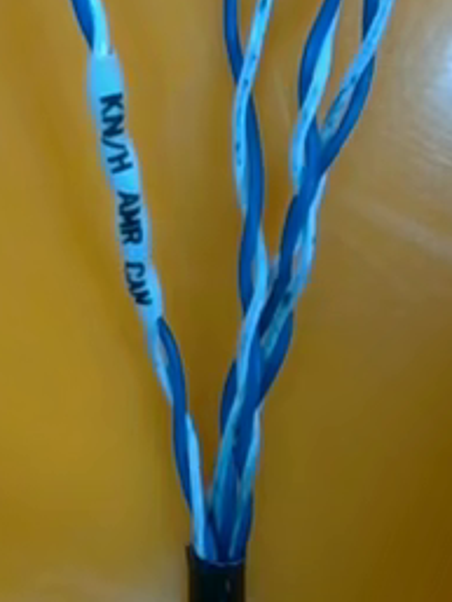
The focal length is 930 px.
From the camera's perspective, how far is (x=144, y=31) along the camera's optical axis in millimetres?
76

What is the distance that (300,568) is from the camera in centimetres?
9.7

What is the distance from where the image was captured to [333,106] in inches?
3.14

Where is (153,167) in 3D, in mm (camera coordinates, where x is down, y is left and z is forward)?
(-12, 6, 80)

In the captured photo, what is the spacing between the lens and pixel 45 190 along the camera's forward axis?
79 millimetres

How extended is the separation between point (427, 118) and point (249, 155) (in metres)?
0.02

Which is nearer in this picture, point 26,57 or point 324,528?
point 26,57

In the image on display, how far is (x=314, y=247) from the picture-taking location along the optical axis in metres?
0.09

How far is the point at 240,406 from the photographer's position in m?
0.09

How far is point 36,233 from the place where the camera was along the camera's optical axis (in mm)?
80

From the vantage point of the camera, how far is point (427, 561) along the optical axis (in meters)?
0.10

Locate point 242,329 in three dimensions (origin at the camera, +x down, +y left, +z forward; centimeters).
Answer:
(0.3, -0.1, 8.5)

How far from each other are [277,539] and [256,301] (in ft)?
0.09

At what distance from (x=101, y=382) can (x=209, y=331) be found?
0.01m

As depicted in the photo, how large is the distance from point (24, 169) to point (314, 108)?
0.03m

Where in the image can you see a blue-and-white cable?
(230, 476)
